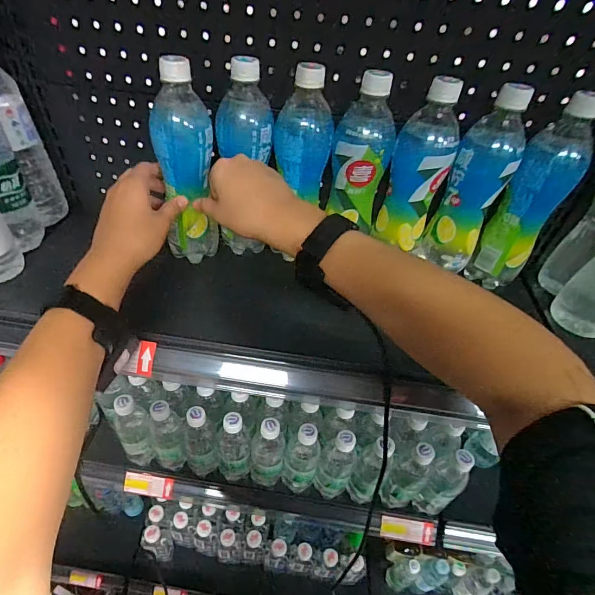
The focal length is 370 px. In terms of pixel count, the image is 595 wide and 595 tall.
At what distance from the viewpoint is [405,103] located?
0.460 meters

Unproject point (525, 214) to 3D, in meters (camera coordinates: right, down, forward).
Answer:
(0.268, -0.095, 0.471)

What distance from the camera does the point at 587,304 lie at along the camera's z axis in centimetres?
48.0

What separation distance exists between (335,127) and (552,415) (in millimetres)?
360

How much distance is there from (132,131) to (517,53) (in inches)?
17.86

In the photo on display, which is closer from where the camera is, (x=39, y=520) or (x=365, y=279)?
(x=39, y=520)

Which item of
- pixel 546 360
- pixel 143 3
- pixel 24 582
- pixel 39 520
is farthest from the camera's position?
pixel 143 3

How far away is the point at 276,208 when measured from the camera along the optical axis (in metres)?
0.369

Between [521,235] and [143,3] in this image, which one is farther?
[521,235]

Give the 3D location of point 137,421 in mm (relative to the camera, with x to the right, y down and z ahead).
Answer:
(-278, 214, 605)

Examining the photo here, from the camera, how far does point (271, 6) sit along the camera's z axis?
1.361 ft

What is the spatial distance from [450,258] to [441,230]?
1.56 inches

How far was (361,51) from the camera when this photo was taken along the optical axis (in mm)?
436

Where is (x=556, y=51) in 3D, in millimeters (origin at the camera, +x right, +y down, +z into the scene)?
(264, -249, 428)

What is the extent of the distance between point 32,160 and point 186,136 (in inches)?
9.34

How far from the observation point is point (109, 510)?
1.020m

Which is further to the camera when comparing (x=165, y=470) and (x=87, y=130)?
(x=165, y=470)

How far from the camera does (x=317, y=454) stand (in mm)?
603

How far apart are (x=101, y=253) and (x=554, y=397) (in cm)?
39.0

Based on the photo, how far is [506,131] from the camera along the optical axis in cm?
43.6

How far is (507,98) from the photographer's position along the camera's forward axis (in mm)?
426

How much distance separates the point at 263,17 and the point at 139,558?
1.294 m

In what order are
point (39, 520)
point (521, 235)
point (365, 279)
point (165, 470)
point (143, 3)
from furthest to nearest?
point (165, 470)
point (521, 235)
point (143, 3)
point (365, 279)
point (39, 520)
